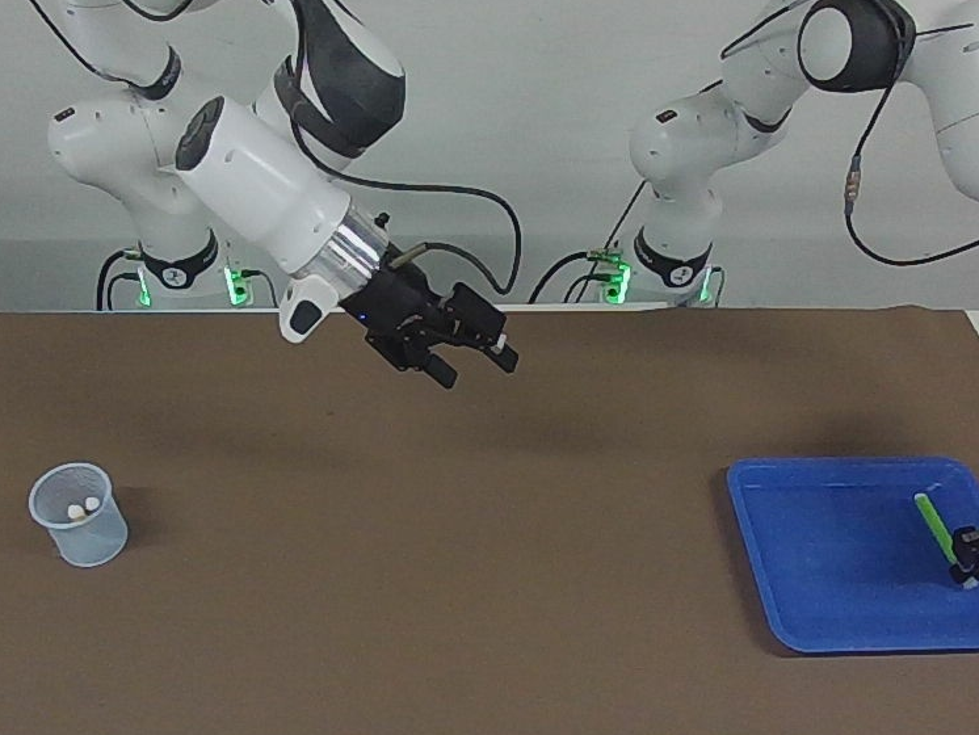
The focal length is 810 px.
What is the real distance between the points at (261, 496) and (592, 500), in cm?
43.0
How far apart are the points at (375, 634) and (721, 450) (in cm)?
52.9
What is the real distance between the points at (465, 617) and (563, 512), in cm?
19.8
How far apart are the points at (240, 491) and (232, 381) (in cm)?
19.5
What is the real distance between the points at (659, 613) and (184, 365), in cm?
74.1
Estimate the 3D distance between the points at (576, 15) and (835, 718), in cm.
129.6
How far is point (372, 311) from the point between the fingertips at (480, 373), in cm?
14.8
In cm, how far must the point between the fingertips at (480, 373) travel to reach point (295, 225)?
24.7
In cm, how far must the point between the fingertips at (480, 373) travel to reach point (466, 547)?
27.1
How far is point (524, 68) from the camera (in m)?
1.59
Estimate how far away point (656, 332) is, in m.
1.22
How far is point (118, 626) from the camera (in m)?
0.93
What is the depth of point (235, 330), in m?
1.21
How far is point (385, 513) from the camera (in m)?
1.03
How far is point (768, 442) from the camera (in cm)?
110.3
